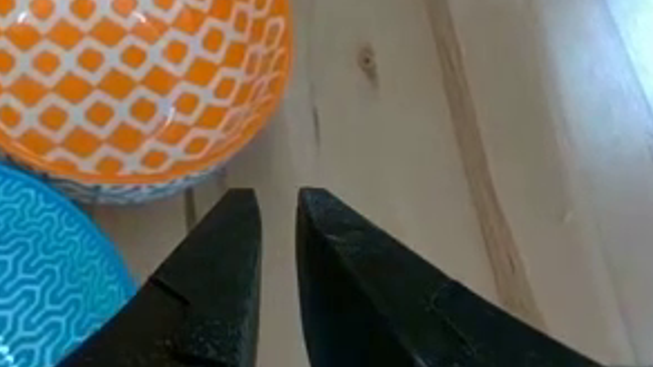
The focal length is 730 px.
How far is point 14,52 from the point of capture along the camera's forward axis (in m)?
0.246

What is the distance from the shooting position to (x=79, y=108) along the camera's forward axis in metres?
0.252

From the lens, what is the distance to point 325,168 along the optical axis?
29.1 cm

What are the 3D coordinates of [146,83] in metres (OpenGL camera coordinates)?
(-0.067, 0.037, -0.264)

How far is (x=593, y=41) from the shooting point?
0.371m

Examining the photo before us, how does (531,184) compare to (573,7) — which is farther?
(573,7)

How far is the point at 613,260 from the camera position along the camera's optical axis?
324mm

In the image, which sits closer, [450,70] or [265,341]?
[265,341]

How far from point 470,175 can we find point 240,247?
23.9 cm

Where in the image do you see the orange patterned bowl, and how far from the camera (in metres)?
[106,25], 0.263 metres

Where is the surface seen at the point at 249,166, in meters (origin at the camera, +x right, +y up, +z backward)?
(-0.030, 0.007, -0.279)

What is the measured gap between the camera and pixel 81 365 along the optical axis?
2.33 inches

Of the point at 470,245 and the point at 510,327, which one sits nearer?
the point at 510,327

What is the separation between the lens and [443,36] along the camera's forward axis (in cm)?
33.8

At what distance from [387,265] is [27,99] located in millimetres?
199

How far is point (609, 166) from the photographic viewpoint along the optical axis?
34.2 cm

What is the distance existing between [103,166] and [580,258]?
0.643 feet

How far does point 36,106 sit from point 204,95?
0.060m
